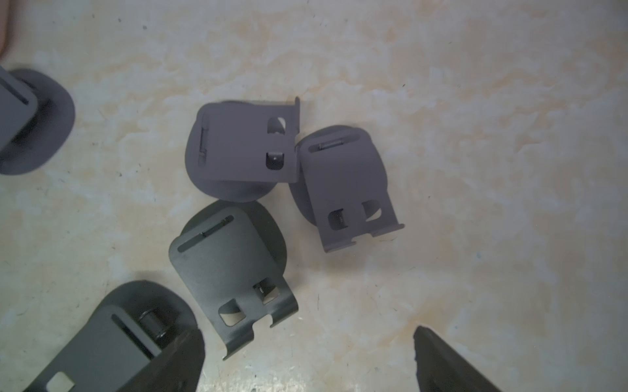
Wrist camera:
From the viewpoint of this photo, the surface at (x=207, y=163) is 164 mm away.
The 3D distance between the surface at (x=163, y=232) and the surface at (x=493, y=65) comes to 323 mm.
Of the surface at (x=163, y=232) and the surface at (x=369, y=48), the one in front from the camera's view is the surface at (x=163, y=232).
Seen from the camera, of the surface at (x=493, y=65) and the surface at (x=123, y=266) the further one is the surface at (x=493, y=65).
A straight line from the surface at (x=369, y=48) to the surface at (x=123, y=266) would be 269 mm long.
